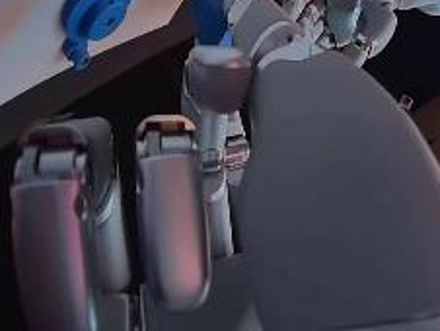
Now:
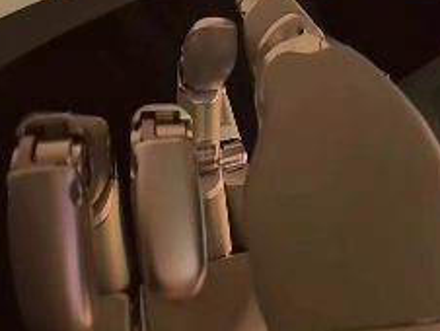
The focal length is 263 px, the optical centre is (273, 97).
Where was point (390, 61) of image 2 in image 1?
[414, 86]
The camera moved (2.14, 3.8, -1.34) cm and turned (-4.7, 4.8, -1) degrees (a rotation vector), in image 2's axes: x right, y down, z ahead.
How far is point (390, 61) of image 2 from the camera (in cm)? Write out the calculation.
Match in image 1: (414, 86)
Lens distortion: too large to triangulate
Depth by eye ≈ 291.2 cm
